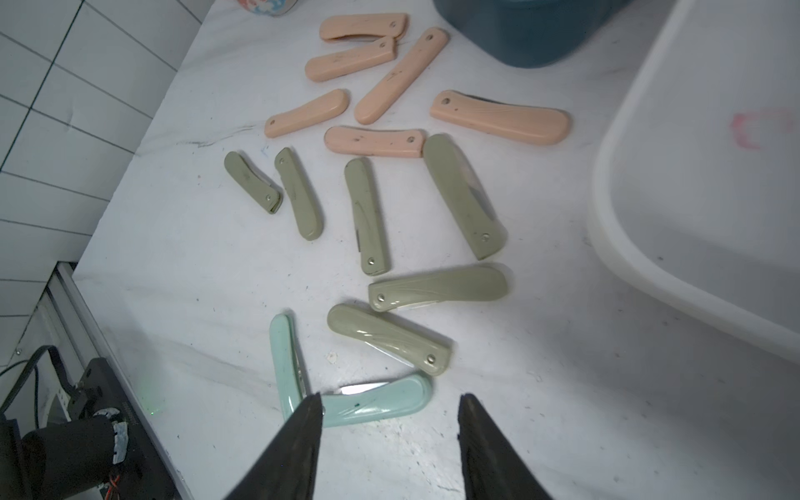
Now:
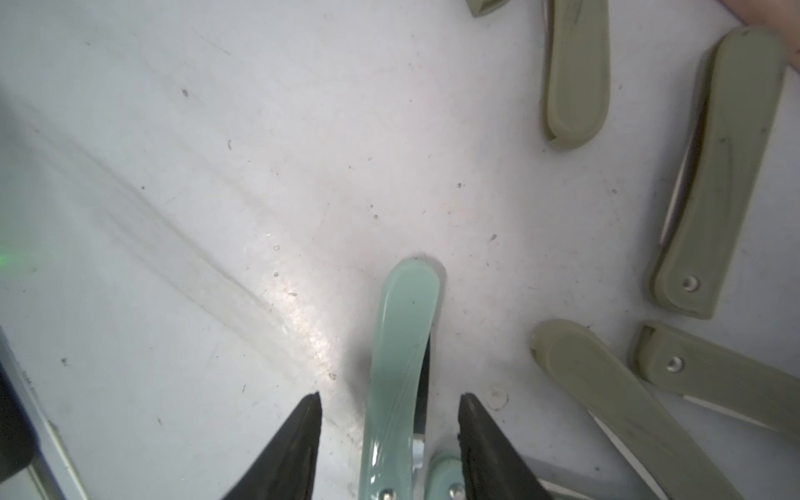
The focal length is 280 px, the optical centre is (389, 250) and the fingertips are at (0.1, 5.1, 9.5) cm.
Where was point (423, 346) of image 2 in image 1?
[289, 348]
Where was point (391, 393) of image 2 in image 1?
[282, 376]
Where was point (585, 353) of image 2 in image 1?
[344, 314]
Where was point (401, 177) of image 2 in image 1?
[269, 285]
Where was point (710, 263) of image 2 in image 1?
[374, 248]
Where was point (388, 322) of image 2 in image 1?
[274, 346]
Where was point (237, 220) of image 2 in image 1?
[223, 337]
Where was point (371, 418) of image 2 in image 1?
[280, 392]
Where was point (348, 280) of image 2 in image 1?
[263, 338]
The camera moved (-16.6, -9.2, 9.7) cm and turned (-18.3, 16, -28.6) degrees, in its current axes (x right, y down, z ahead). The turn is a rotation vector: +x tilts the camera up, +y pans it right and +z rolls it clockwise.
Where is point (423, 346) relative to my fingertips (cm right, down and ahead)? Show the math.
In image 1: (289, 348)
Lens distortion: small
With the camera's turn undone = (289, 348) rotated by (18.3, -16, 28.6) degrees = (177, 178)
Shift in x = 177 − 423 = -246 px
Pixels from centre = 177 − 389 = -212 px
Depth = (focal length × move right − pixels from centre × move ahead) / shift = (280 × (-16.6) − (-212) × 9.7) / (-246) = (-4648 − (-2056.4)) / (-246) = -2591.6 / (-246) = 10.5 cm
Right of the camera ≈ 1.3 cm
Down from the camera ≈ 3.4 cm
From the fingertips = (right, down, depth) − fingertips = (1.3, 3.4, 10.5) − (0.1, 5.1, 9.5) = (1.2, -1.7, 1.0) cm
Between the fingers? no
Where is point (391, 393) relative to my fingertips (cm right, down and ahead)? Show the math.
In image 1: (282, 376)
Lens distortion: small
With the camera's turn undone = (282, 376) rotated by (18.3, -16, 28.6) degrees = (158, 202)
Shift in x = 158 − 391 = -233 px
Pixels from centre = 158 − 389 = -231 px
Depth = (focal length × move right − pixels from centre × move ahead) / shift = (280 × (-16.6) − (-231) × 9.7) / (-233) = (-4648 − (-2240.7)) / (-233) = -2407.3 / (-233) = 10.3 cm
Right of the camera ≈ 0.0 cm
Down from the camera ≈ 4.9 cm
From the fingertips = (right, down, depth) − fingertips = (0.0, 4.9, 10.3) − (0.1, 5.1, 9.5) = (-0.1, -0.2, 0.8) cm
Between the fingers? maybe
